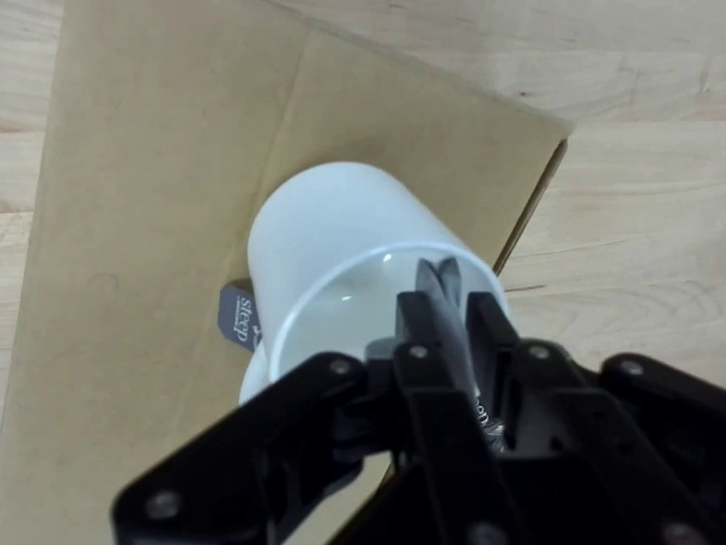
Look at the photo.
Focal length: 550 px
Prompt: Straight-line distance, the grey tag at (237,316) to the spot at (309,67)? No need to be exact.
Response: 4 in.

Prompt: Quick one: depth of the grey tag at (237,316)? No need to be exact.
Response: 10 in.

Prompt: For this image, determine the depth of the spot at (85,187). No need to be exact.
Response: 8 in.

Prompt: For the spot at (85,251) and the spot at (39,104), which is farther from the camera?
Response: The spot at (39,104).

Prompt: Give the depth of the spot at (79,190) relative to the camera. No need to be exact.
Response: 8 in.

